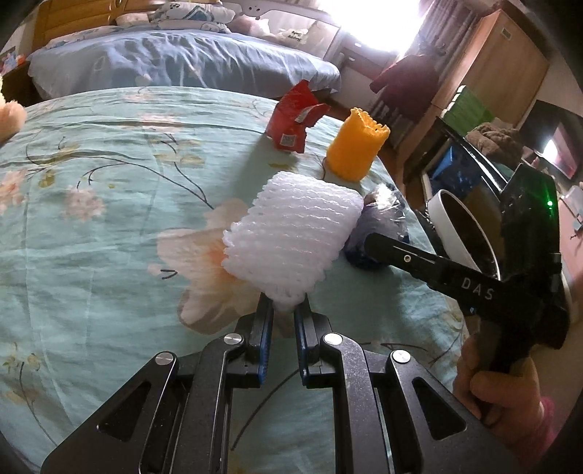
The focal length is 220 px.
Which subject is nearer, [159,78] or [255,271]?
[255,271]

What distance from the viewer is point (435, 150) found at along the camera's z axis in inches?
39.61

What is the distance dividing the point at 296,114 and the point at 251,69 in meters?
0.561

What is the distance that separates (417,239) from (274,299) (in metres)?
0.225

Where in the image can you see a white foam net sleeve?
(292, 241)

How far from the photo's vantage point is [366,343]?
13.8cm

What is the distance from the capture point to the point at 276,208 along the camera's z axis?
116 mm

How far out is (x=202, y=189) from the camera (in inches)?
6.66

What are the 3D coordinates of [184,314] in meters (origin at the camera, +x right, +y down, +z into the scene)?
(-0.053, 0.041, 0.112)

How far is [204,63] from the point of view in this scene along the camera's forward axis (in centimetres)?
41.8

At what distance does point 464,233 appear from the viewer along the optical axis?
357mm

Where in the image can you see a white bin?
(456, 226)

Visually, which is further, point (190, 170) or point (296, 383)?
point (190, 170)

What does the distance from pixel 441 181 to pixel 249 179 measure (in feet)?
3.465

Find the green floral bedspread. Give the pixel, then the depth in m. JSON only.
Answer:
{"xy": [91, 219], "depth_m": 0.117}

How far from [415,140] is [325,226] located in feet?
6.822

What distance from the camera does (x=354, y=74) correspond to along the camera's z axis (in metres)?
1.949

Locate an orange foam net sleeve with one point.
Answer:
[355, 146]

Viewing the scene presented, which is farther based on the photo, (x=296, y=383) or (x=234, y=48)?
(x=234, y=48)

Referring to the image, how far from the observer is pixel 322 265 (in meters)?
0.109

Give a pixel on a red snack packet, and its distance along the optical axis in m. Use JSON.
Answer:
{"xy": [295, 117], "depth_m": 0.210}

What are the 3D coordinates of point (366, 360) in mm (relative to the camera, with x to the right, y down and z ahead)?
(29, 40, 64)
